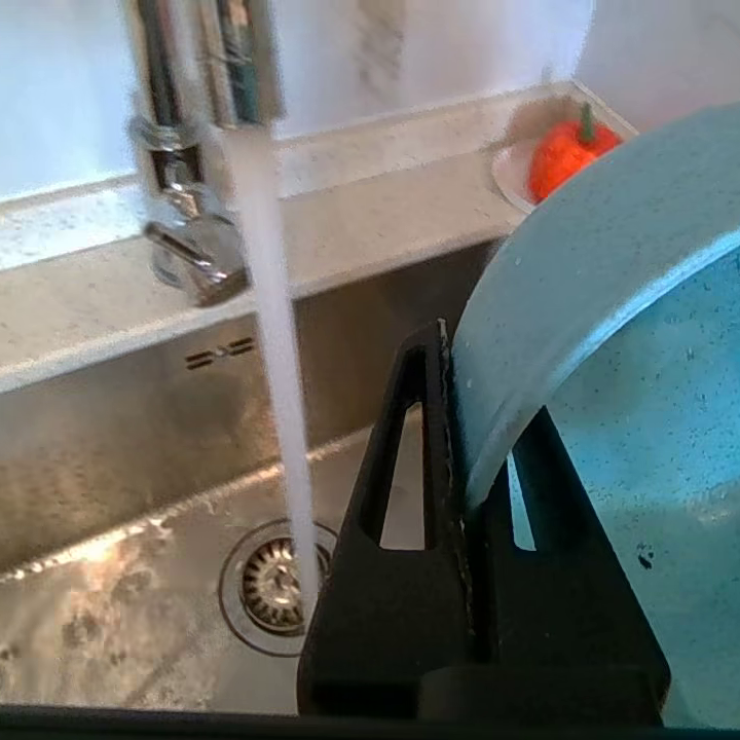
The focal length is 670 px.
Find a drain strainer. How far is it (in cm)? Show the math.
Pixel: (257, 579)
Edges: (248, 532), (272, 654)
Size in pixels = √((272 − 248)² + (654 − 532)²) = 124 px
Real size ≈ 10.2 cm
Distance = focal length × real size ÷ size in pixels = 670 × 10.2 ÷ 124 = 55.1 cm
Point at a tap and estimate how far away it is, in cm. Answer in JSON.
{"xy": [202, 255], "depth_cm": 37.0}
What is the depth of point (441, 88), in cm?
53.6
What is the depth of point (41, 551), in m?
0.54
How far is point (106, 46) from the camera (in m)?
0.40
